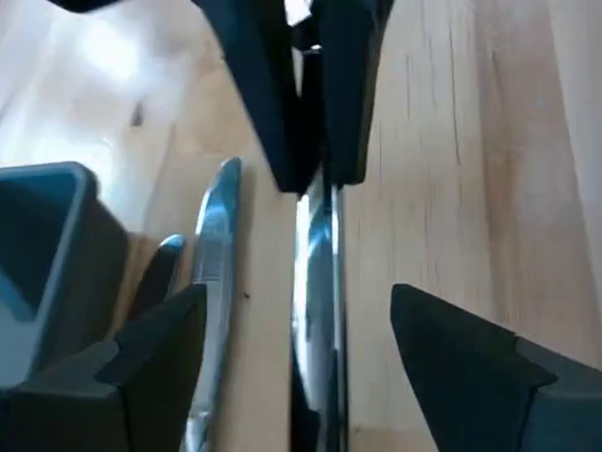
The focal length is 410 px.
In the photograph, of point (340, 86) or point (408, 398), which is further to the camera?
point (408, 398)

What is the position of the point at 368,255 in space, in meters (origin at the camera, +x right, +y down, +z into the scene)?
(0.026, 0.011, 0.161)

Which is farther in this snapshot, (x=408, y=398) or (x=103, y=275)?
(x=103, y=275)

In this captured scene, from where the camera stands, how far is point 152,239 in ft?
0.620

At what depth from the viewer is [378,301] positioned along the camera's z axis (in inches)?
6.01

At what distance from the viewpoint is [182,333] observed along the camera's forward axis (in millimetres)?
78

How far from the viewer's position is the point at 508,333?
0.262ft

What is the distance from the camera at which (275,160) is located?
9.7cm

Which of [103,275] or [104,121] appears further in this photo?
[104,121]

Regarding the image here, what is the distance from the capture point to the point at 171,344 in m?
0.072

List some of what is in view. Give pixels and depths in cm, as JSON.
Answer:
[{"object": "knife", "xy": [316, 207], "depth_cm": 9.9}]

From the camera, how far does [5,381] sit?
0.578 feet

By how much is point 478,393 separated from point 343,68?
0.227 feet

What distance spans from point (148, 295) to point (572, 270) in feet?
0.535

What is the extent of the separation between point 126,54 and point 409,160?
19.1 centimetres

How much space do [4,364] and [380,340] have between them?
174 mm

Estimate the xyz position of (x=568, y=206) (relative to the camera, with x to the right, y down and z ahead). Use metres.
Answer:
(0.094, -0.007, 0.150)

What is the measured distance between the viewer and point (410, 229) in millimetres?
161
